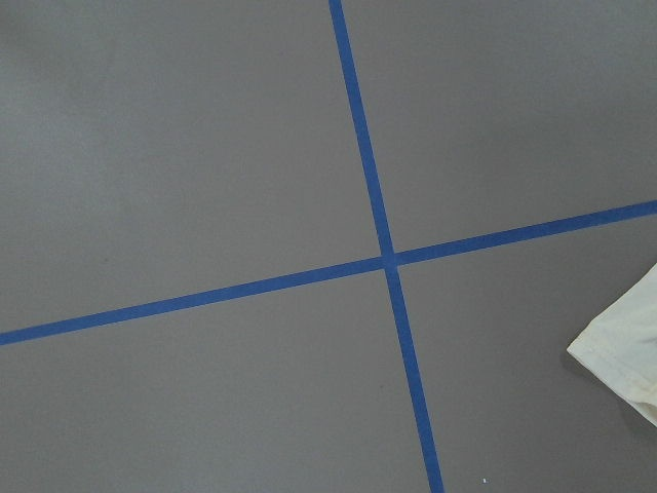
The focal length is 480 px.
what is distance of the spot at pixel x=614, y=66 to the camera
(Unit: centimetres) approximately 36.5 centimetres
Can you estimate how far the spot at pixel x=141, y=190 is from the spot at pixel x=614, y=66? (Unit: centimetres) approximately 38.7 centimetres
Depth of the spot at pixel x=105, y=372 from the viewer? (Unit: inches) approximately 15.4 inches
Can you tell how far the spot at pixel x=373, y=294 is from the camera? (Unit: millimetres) approximately 373 millimetres
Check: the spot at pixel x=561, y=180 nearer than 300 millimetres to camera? no
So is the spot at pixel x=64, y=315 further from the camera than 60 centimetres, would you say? no
